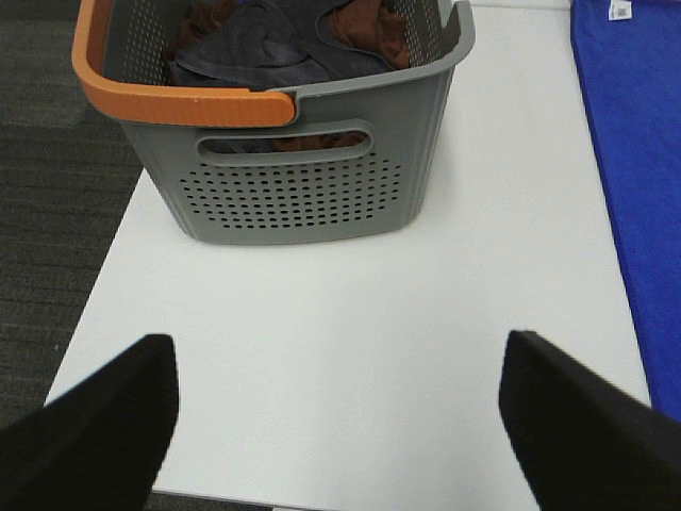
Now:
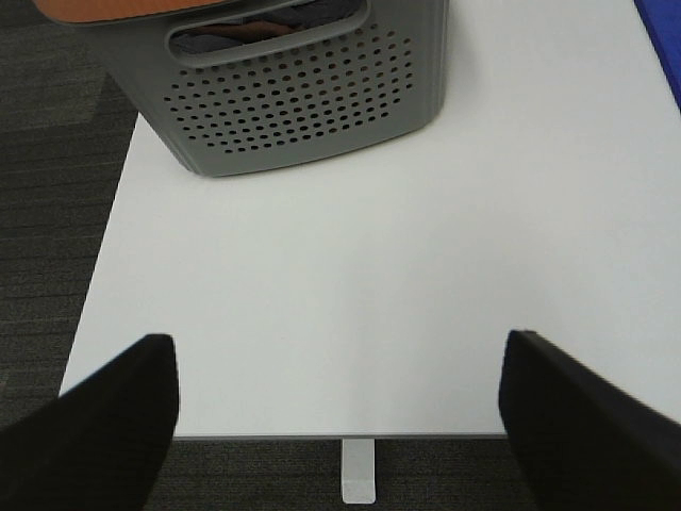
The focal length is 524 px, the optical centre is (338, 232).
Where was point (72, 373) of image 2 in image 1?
hidden
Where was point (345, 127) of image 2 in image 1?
[333, 221]
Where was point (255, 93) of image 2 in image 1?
[262, 188]
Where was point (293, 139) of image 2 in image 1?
[286, 225]
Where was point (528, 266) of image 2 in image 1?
[473, 372]
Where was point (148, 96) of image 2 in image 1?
[166, 176]
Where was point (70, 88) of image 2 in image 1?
[59, 92]
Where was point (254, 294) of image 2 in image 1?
[230, 361]
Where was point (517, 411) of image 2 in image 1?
on the gripper
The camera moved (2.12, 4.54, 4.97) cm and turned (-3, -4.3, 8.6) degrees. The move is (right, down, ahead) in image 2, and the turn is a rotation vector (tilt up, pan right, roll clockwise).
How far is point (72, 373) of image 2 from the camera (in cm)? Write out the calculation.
Same point in image 1: hidden, so can't triangulate
Depth by eye: about 37.7 cm
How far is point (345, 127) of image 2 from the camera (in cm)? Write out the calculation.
Same point in image 1: (333, 221)
Lens distortion: small
Corrected for the turn = (333, 221) rotated by (3, 4.3, -8.6) degrees = (369, 191)
Parallax in y = 191 - 127 = 64 px
Pixels from centre = 191 - 232 = -41 px
Depth = (focal length * move down - pixels from centre * move ahead) / parallax = (524 * 4.54 - (-41) * 4.97) / 64 = (2378.96 - (-203.77)) / 64 = 2582.73 / 64 = 40.4 cm
